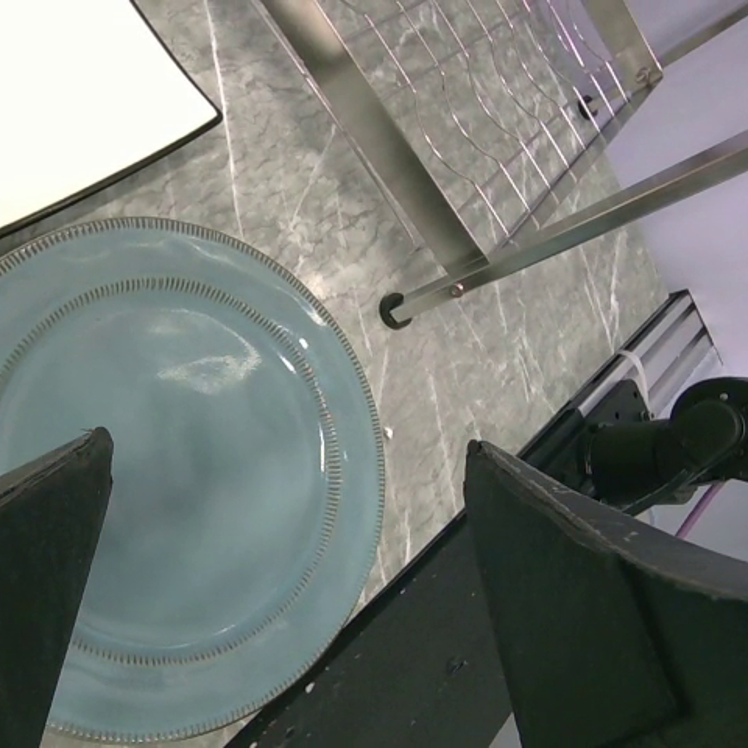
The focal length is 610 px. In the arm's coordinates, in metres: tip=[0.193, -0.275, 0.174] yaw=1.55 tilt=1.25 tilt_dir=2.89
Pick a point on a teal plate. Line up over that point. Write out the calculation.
Teal plate: at (155, 331)
Where the gripper would land: (97, 500)
Gap right in the image ≈ 0.009 m
Gap up in the image ≈ 0.076 m
Image right, in the arm's axes = (cos(yaw), sin(yaw)) = (cos(1.55), sin(1.55)) = (0.021, 1.000)
Image up, in the arm's axes = (-sin(yaw), cos(yaw)) = (-1.000, 0.021)
Move = gap right · image right + gap up · image up = 0.009 · (0.021, 1.000) + 0.076 · (-1.000, 0.021) = (-0.076, 0.011) m
Target = tip + move = (0.193, -0.275) + (-0.076, 0.011) = (0.117, -0.264) m
Length of the move = √((-0.076)² + 0.011²) = 0.077 m
Lined up before the move (within 0.02 m)? 0.077 ≥ 0.02, so no
